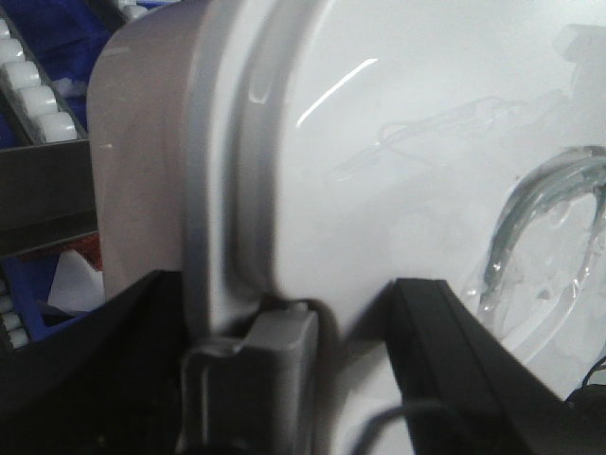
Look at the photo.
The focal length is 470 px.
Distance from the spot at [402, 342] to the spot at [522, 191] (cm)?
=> That's roughly 6.4 cm.
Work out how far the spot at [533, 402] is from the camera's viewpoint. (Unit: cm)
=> 6.5 cm.
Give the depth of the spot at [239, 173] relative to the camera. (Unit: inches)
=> 3.3 in from the camera.
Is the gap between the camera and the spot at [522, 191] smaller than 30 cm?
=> Yes
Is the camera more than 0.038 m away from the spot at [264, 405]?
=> Yes
